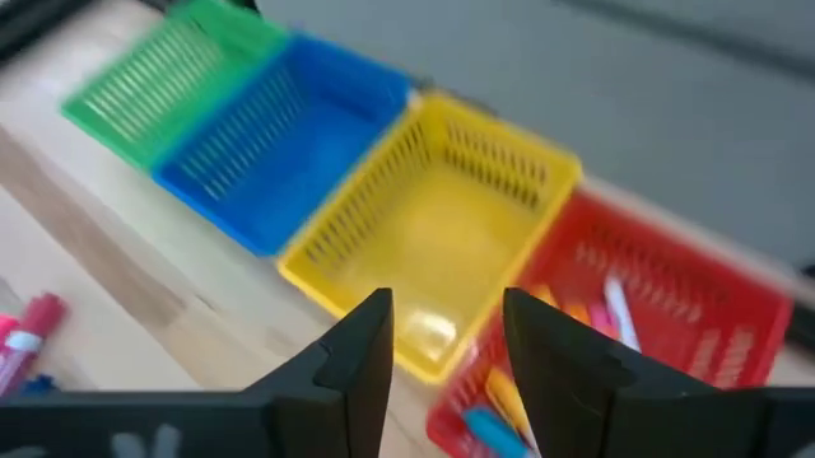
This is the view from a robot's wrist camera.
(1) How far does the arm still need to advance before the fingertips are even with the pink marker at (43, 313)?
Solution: Roughly 148 mm.
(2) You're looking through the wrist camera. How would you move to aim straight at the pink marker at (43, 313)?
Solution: 263 mm to the left, 97 mm down.
